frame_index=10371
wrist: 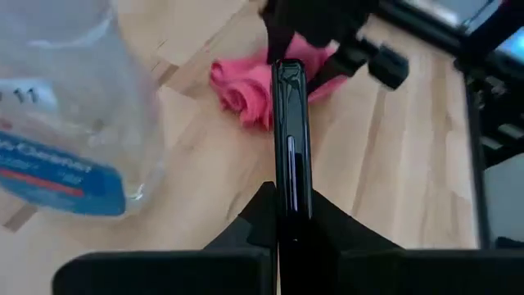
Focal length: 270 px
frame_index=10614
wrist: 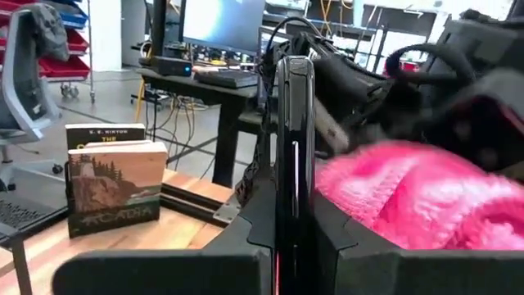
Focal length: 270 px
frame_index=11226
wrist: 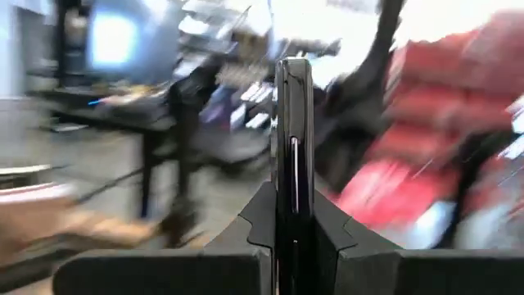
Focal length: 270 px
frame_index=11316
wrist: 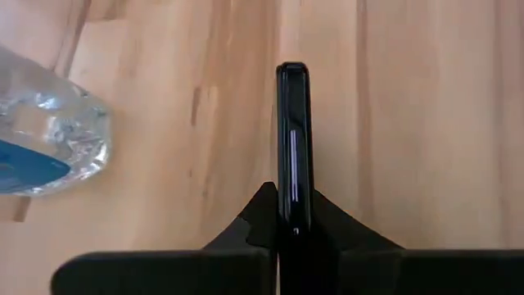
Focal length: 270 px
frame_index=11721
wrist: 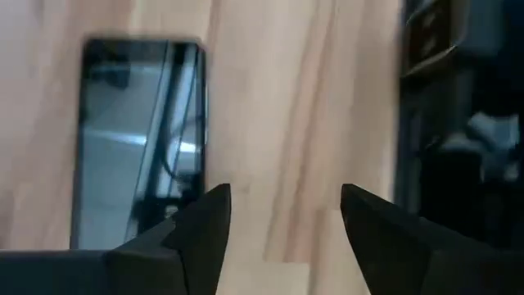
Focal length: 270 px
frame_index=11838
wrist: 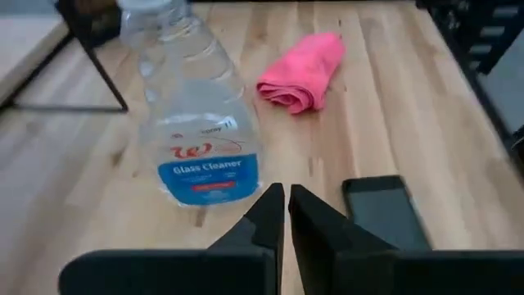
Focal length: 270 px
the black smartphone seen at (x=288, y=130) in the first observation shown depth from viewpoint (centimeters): 7.8
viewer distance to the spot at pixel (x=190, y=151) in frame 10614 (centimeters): 322.8
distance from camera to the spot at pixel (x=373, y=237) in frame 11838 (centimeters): 6.3
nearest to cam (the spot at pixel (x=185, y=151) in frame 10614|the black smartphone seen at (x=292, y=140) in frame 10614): black smartphone seen at (x=292, y=140) in frame 10614
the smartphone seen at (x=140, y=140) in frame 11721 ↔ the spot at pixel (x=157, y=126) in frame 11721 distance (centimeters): 1.4
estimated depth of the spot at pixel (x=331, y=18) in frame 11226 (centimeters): 264.6
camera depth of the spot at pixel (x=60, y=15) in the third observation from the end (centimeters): 24.1
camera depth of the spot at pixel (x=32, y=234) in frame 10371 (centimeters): 18.6
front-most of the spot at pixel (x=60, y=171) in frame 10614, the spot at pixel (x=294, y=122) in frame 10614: spot at pixel (x=294, y=122) in frame 10614
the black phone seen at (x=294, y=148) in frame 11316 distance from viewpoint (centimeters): 7.7
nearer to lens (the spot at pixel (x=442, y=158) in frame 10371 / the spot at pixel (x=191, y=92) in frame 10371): spot at pixel (x=191, y=92) in frame 10371
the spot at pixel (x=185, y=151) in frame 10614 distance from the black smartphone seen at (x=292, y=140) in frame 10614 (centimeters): 328.6
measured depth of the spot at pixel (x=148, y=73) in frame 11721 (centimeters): 17.6
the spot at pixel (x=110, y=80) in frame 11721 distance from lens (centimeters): 17.2
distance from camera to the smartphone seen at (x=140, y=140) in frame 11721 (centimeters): 17.1
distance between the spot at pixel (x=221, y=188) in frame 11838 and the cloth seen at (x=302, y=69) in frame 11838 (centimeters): 22.1
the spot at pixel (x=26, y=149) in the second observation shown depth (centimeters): 244.9
